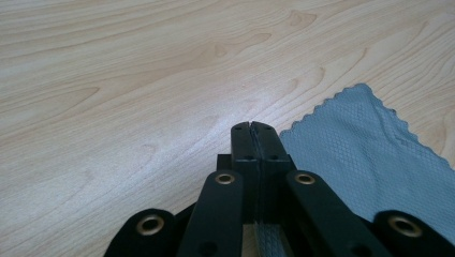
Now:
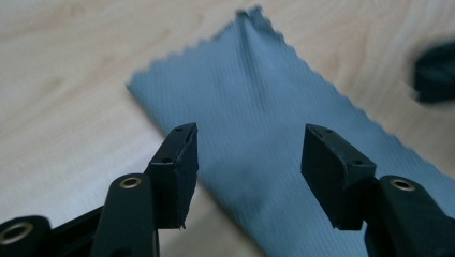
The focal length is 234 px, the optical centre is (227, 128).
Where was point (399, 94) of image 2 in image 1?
out of view
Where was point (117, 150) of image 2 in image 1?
hidden
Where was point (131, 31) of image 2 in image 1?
[266, 76]
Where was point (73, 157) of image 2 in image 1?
hidden
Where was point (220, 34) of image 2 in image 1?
[341, 89]
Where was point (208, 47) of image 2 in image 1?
[332, 101]
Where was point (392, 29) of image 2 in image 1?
out of view
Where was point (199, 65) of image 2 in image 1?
[326, 119]
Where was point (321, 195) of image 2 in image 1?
on the gripper
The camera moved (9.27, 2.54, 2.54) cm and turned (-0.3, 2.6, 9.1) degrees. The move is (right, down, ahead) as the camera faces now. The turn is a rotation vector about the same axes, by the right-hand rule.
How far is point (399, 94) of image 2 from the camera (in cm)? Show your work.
Same point in image 1: out of view, so can't triangulate
Depth by eye: about 18.1 cm
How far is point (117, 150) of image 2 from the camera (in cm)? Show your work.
Same point in image 1: hidden, so can't triangulate
Depth by eye: about 13.6 cm
